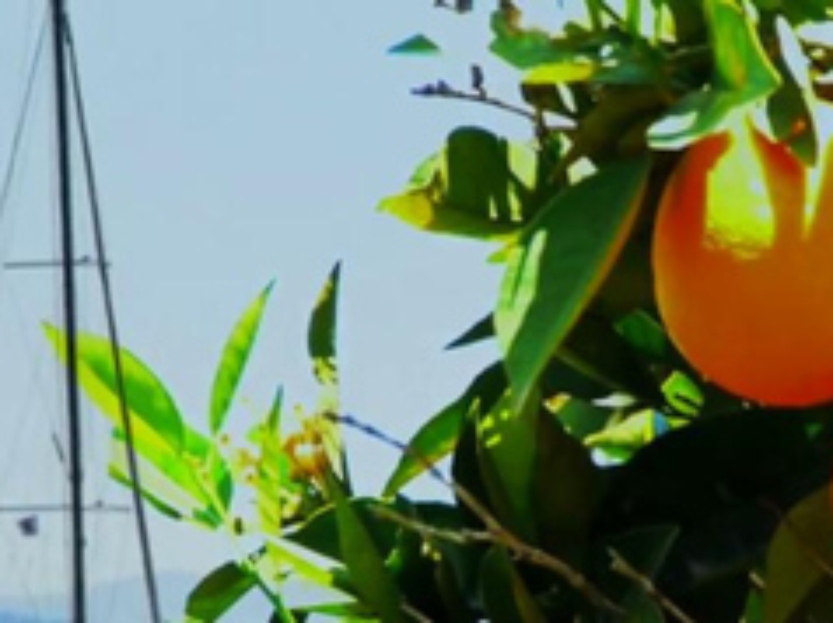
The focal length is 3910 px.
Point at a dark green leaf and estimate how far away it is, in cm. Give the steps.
Location: (565, 267)
Edge pixels: (509, 383), (635, 159)
Size in the image = √((635 − 509)² + (383 − 159)²) = 257 px
Physical size ≈ 6.8 cm
Depth = focal length × physical size ÷ size in the image = 3910 × 6.8 ÷ 257 = 103.5 cm
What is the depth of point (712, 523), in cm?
112.8
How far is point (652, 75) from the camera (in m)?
1.052
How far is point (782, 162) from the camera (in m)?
1.039
